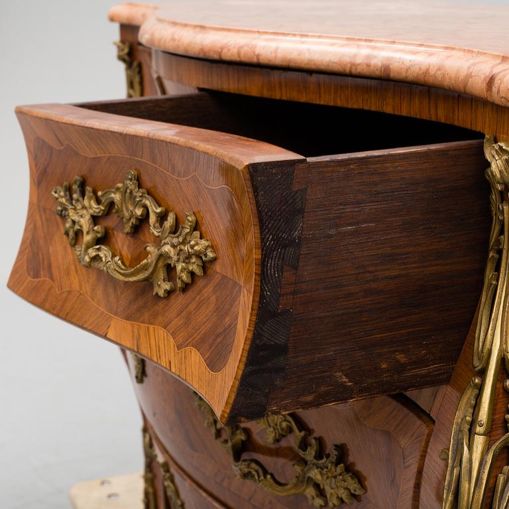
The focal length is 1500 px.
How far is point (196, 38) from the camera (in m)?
1.472
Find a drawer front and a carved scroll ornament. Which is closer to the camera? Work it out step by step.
Drawer front: pixel (176, 187), depth ≈ 129.0 cm
Carved scroll ornament: pixel (309, 467), depth ≈ 143.4 cm
Comparison: 129.0 < 143.4
Answer: drawer front
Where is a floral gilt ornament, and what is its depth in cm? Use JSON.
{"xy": [131, 214], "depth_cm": 135.8}
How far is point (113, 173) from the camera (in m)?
1.372
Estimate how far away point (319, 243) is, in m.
1.184
